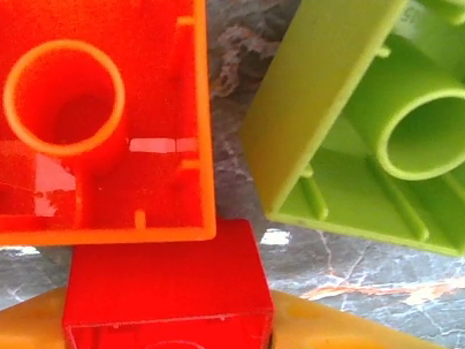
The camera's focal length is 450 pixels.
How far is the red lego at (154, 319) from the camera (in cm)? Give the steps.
Physical span ≈ 3.2 cm
Opposite edges: (63, 319), (272, 319)
Apparent span = 272 − 63 = 209 px
Distance from the camera = focal length × physical span ÷ apparent span = 450 × 3.2 ÷ 209 = 6.9 cm
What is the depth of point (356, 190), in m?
0.066
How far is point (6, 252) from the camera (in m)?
0.090
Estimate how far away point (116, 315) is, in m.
0.067
